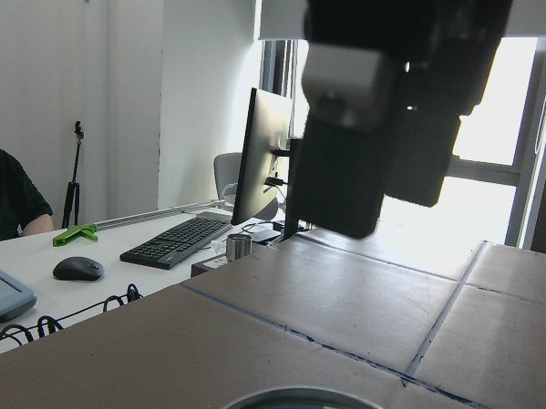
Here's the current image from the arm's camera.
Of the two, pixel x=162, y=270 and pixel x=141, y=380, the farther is pixel x=162, y=270.
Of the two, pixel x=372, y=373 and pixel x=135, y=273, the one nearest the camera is pixel x=372, y=373.
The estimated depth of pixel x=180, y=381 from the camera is 0.478 metres.
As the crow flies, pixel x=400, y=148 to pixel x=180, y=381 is 0.407 metres.
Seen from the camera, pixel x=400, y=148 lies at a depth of 0.178 metres.
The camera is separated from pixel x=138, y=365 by 0.500 metres.
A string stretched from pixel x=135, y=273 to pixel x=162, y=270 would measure 0.065 metres.
